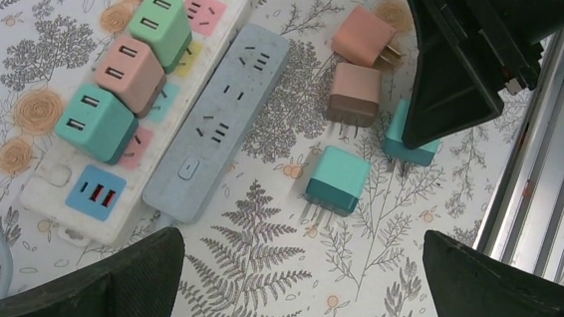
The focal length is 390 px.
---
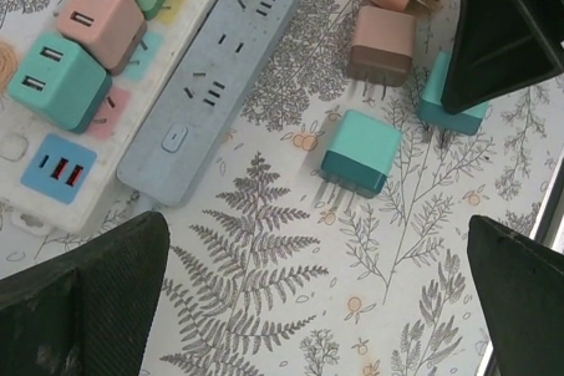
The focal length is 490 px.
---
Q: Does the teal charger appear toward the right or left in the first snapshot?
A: right
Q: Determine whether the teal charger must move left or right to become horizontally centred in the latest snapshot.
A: left
